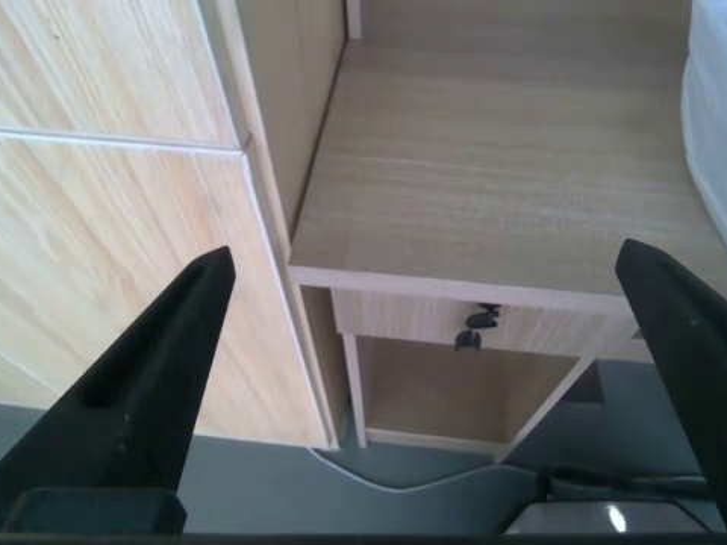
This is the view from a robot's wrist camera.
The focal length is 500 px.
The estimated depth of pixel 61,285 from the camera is 51 centimeters.
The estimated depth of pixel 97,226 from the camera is 42 centimeters.
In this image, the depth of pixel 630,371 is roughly 111 centimeters.
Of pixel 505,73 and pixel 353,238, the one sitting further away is pixel 505,73.
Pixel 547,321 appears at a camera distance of 46 centimeters.
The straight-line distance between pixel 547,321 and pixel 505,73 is 28 centimeters.
